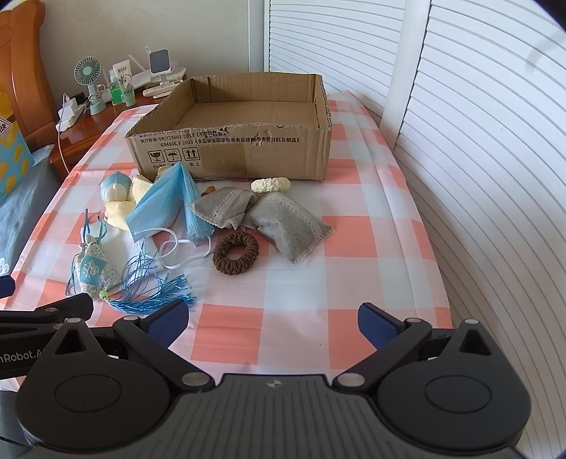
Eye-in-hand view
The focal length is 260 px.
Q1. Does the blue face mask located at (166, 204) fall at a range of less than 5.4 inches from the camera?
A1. No.

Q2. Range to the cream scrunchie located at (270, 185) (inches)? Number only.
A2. 11.0

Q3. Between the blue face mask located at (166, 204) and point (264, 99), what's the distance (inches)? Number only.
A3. 13.2

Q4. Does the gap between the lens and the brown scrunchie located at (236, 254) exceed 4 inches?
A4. Yes.

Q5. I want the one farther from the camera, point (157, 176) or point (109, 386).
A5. point (157, 176)

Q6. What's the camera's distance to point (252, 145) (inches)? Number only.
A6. 11.2

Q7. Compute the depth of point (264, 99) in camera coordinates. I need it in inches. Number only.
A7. 18.3

